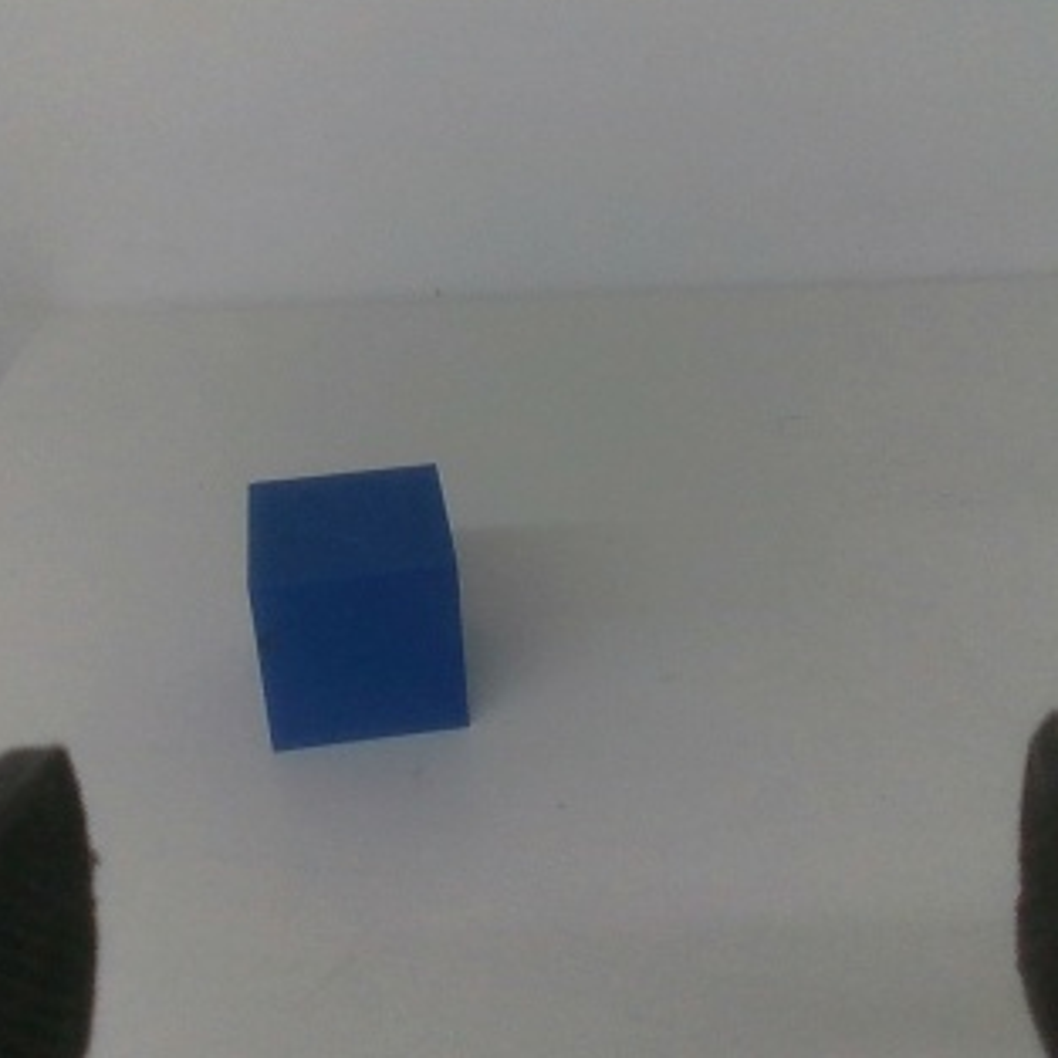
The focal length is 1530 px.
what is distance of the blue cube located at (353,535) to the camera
37.2 cm
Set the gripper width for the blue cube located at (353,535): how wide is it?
4.7 cm
